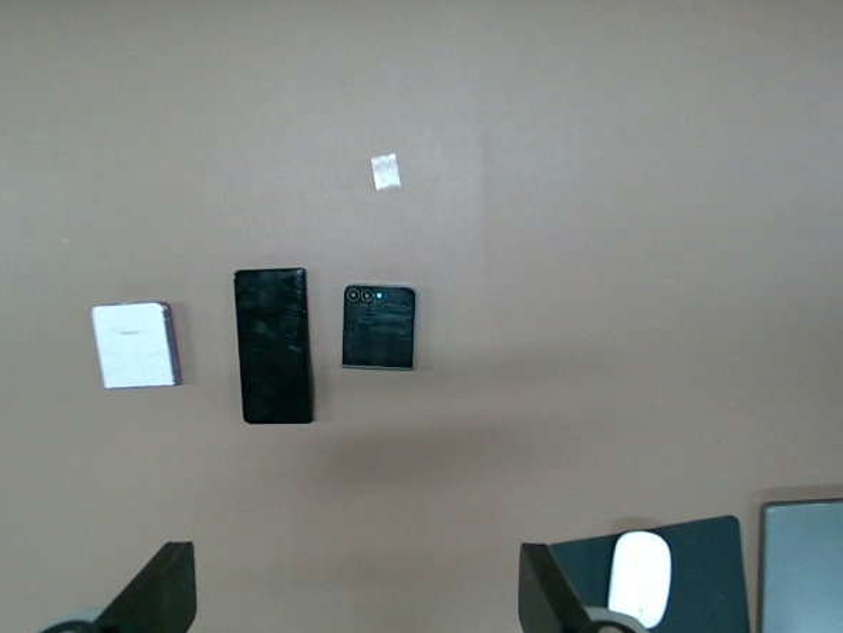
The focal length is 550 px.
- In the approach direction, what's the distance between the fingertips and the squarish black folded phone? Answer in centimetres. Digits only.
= 39.1
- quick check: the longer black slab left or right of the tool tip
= left
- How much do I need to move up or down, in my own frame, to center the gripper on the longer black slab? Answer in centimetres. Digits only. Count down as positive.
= -2.9
